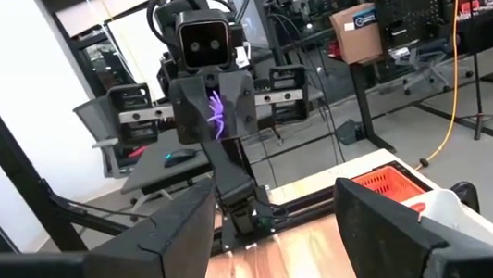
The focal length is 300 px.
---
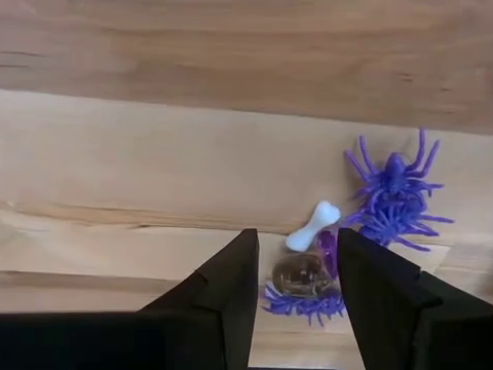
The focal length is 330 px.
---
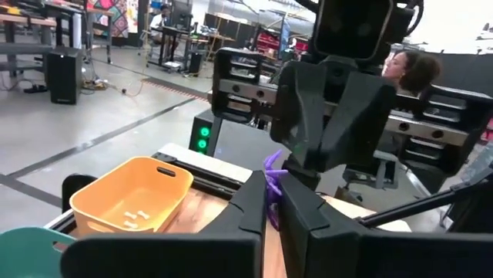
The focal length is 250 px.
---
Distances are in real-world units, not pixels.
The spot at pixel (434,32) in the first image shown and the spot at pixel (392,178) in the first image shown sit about one hundred ninety centimetres from each other.
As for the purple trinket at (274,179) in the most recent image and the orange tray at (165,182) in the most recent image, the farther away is the orange tray.
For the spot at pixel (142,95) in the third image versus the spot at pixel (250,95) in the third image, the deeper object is the spot at pixel (142,95) in the third image.
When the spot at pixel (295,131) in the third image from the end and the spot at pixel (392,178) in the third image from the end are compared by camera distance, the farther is the spot at pixel (295,131) in the third image from the end.
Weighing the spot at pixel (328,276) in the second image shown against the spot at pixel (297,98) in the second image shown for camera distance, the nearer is the spot at pixel (297,98) in the second image shown.
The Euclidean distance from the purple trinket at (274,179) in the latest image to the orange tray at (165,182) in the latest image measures fifty centimetres.
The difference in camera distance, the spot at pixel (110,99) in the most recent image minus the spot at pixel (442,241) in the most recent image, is three hundred twenty-eight centimetres.
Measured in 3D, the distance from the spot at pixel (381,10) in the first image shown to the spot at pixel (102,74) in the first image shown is two hundred ninety-six centimetres.
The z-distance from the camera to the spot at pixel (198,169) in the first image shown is one hundred five centimetres.
